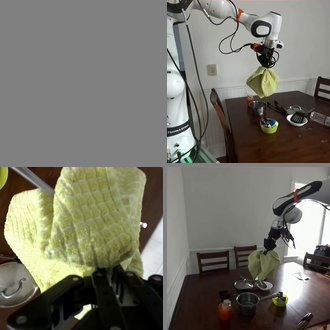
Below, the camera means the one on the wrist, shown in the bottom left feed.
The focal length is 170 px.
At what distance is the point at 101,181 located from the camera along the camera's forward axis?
0.153m

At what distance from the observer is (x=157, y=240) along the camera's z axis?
0.773m

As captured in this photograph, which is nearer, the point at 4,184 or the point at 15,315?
the point at 15,315

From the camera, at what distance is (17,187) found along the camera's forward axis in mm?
447

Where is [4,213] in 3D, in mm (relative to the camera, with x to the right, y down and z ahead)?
(-218, -100, 460)

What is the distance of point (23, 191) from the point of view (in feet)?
1.501

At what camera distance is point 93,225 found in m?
0.144

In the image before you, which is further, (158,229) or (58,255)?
(158,229)

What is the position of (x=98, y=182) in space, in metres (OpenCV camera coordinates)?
(0.015, -0.060, 0.152)

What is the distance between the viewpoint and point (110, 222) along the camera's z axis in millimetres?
147

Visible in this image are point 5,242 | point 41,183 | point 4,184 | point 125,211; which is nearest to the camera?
point 125,211

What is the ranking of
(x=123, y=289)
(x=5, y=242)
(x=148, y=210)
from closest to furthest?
1. (x=123, y=289)
2. (x=5, y=242)
3. (x=148, y=210)

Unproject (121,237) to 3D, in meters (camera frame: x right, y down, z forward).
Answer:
(0.034, -0.009, 0.145)

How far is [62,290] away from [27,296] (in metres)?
0.553

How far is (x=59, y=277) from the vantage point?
0.171 meters

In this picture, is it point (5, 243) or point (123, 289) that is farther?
point (5, 243)

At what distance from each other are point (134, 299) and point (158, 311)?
2.1 centimetres

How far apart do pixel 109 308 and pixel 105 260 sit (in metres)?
0.061

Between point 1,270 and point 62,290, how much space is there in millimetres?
487

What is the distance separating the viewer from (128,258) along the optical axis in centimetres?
14.6

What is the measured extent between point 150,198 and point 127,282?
0.655m

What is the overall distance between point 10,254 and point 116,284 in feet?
1.505

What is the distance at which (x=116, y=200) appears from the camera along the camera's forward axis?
151mm
